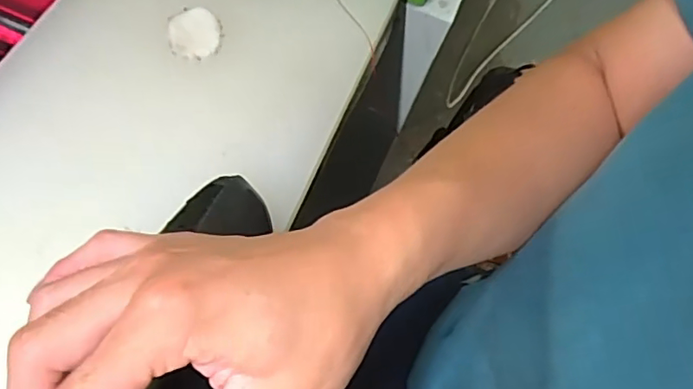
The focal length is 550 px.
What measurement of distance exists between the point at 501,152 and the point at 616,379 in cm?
12.5

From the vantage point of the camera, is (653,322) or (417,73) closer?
(653,322)

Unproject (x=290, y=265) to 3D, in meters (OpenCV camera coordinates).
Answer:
(-0.022, 0.027, 0.209)

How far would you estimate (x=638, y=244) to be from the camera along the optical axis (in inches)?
9.88

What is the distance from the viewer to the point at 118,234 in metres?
0.255

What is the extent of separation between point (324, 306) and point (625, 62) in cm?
24.6

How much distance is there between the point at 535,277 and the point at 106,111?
0.302 meters

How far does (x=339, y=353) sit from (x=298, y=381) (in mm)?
19

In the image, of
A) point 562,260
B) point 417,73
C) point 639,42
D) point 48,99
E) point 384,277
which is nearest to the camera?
point 384,277

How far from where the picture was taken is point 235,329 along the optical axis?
0.186m

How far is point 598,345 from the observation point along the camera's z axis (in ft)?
0.845

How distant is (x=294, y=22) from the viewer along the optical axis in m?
0.453

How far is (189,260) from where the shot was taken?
20.1 cm

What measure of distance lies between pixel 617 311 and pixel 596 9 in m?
1.741

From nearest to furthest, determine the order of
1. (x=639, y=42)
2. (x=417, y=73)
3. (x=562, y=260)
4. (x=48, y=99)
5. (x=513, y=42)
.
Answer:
(x=562, y=260), (x=639, y=42), (x=48, y=99), (x=417, y=73), (x=513, y=42)

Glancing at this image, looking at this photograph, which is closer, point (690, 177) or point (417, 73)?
point (690, 177)

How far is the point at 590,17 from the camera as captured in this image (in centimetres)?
176.1

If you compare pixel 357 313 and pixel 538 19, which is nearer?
pixel 357 313

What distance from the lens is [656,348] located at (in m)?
0.234

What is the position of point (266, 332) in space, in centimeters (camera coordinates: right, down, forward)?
(-2.8, 4.8, 18.9)

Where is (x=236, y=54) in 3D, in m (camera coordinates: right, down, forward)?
(-0.086, -0.108, 0.434)

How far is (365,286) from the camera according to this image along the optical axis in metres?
0.217

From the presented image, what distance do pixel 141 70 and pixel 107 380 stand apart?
0.942 feet
